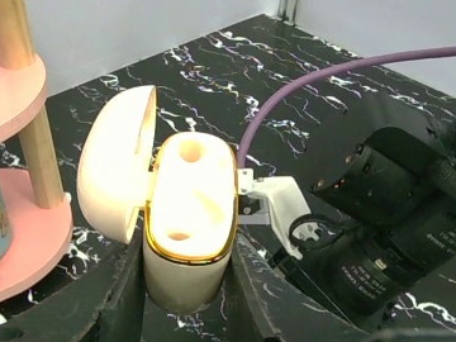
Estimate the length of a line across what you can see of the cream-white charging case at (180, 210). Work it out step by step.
Real size ≈ 4.9 cm
Opposite edges: (100, 112), (225, 265)
Size in pixels = √((225 − 100)² + (265 − 112)²) = 198 px
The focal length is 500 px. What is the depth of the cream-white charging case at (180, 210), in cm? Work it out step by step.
Distance from the camera = focal length × real size ÷ size in pixels = 500 × 4.9 ÷ 198 = 12.4 cm
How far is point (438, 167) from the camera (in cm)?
27.0
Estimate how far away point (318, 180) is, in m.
0.28
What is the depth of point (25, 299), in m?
0.48
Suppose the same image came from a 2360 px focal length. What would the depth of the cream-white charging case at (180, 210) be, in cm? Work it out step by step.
Distance from the camera = focal length × real size ÷ size in pixels = 2360 × 4.9 ÷ 198 = 58.4 cm
